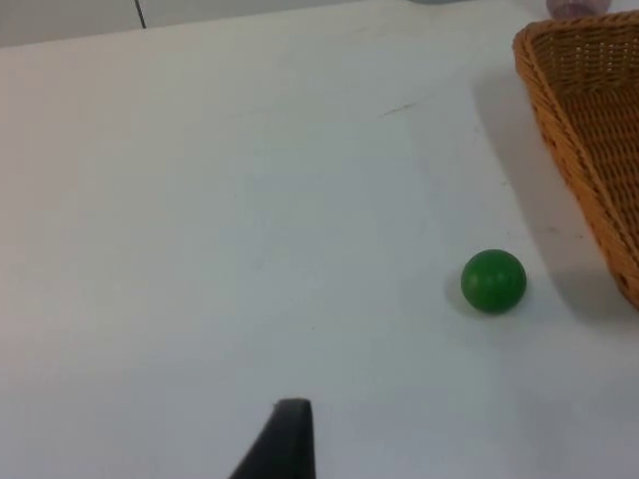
the spot at (467, 15) depth (from camera): 73 cm
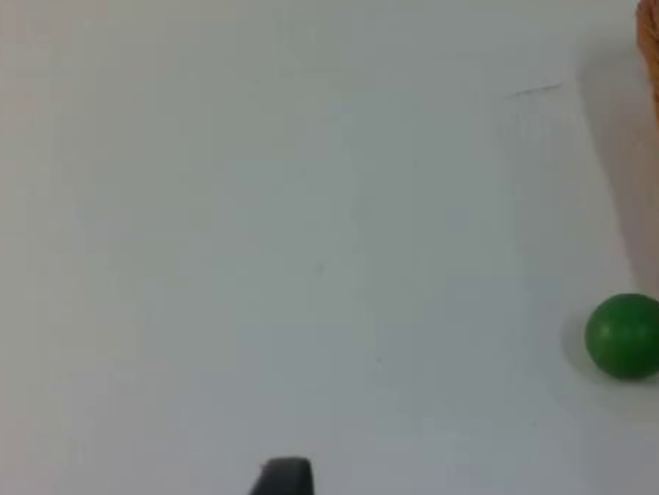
the green ball @ (630, 338) depth (from camera): 44 cm
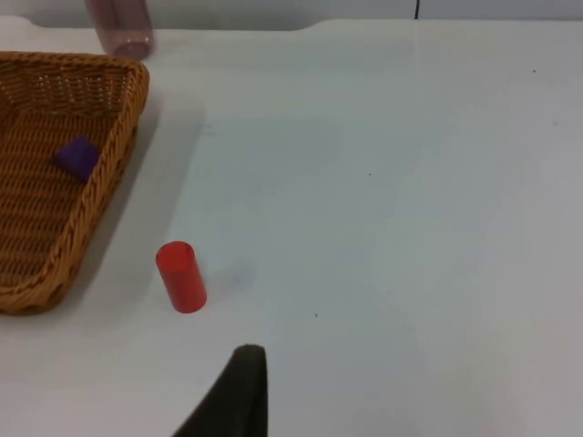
the spot at (331, 86) depth (from camera): 52 cm
